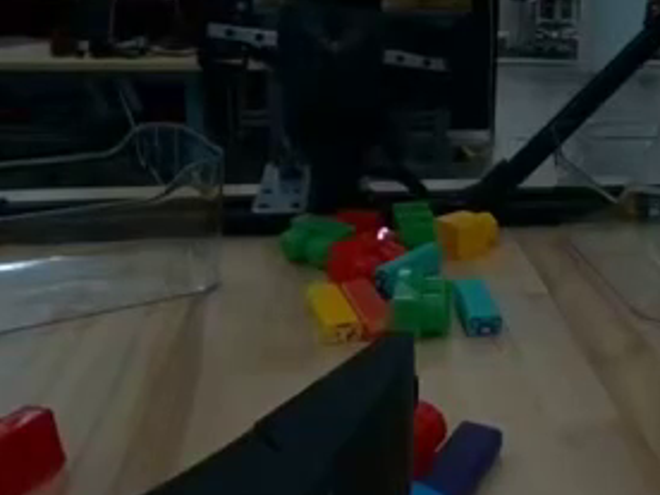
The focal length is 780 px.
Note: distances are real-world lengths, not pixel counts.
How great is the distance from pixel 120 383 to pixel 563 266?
0.363 m

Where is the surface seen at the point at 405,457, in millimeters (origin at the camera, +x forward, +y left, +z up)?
(96, -9, -26)

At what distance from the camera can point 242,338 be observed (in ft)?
1.840

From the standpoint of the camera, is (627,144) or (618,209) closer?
(618,209)

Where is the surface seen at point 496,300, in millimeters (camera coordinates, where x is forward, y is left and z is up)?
(597, -130, -41)

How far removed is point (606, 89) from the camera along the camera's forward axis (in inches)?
28.38

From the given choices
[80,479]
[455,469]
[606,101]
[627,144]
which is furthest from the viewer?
[627,144]

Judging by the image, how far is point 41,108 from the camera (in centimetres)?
379.6

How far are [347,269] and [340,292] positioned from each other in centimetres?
4.0

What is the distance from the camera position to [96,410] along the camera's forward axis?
485 millimetres

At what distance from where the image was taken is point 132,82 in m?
3.370

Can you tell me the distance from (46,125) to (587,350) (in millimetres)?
3657

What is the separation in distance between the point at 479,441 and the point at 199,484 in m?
0.348

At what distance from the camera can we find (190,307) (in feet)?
2.019

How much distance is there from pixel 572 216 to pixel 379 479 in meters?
0.733

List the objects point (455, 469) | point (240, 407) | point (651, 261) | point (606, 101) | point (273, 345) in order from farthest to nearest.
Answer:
point (606, 101) > point (651, 261) > point (273, 345) > point (240, 407) > point (455, 469)

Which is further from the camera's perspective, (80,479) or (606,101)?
(606,101)

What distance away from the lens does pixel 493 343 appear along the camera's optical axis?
52.7 centimetres

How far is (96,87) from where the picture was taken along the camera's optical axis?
143.75 inches

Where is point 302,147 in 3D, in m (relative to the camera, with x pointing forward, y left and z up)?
(0.752, 0.022, 0.095)

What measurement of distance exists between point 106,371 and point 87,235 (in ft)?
0.569

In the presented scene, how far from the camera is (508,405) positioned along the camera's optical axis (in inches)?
17.80

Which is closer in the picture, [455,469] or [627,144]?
[455,469]
